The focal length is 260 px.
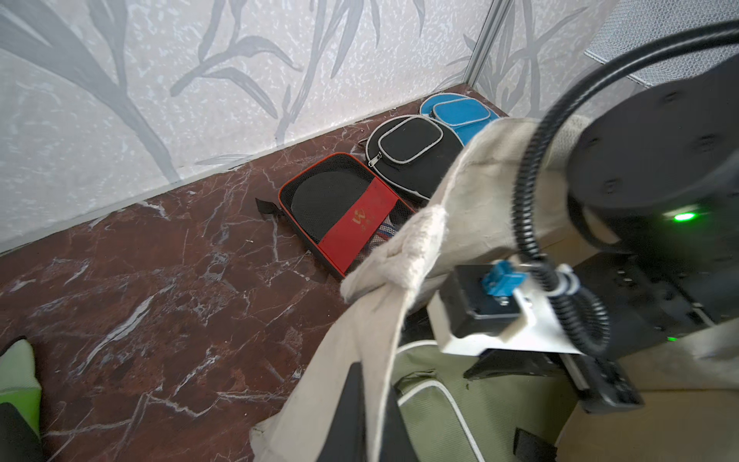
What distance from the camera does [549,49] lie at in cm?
62.3

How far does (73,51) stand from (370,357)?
0.468 m

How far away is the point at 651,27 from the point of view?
431 mm

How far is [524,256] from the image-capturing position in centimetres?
12.9

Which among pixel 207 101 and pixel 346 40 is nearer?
pixel 207 101

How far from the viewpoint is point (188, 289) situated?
0.359 m

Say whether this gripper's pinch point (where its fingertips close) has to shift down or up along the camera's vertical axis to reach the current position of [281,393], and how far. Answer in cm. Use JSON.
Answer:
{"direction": "down", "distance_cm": 13.3}

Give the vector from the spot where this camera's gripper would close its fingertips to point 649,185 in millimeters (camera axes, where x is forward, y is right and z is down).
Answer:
(5, 109, -66)

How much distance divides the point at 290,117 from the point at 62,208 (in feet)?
1.269

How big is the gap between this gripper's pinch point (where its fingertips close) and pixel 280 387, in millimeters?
274

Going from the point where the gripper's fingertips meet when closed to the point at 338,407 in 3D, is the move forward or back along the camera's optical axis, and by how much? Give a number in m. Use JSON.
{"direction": "back", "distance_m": 0.023}

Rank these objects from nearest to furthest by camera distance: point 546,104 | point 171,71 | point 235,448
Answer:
point 235,448, point 171,71, point 546,104

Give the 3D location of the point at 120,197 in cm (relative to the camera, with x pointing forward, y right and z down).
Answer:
(43.4, -41.6, -5.1)

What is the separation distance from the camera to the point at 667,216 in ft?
0.327

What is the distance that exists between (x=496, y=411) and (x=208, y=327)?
1.183 ft

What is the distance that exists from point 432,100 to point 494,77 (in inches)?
10.33

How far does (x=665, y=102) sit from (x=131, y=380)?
1.615ft

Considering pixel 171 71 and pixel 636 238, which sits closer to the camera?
pixel 636 238

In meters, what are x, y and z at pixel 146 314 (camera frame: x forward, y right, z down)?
(0.337, -0.289, 0.104)

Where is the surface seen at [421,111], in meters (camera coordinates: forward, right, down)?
(0.614, 0.127, -0.261)

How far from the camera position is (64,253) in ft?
1.196

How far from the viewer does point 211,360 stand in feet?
1.047

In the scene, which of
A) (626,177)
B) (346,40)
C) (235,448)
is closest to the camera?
(626,177)

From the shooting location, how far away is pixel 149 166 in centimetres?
43.2

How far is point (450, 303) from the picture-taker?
139 millimetres

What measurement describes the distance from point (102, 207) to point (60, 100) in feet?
0.519

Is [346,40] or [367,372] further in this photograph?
[346,40]
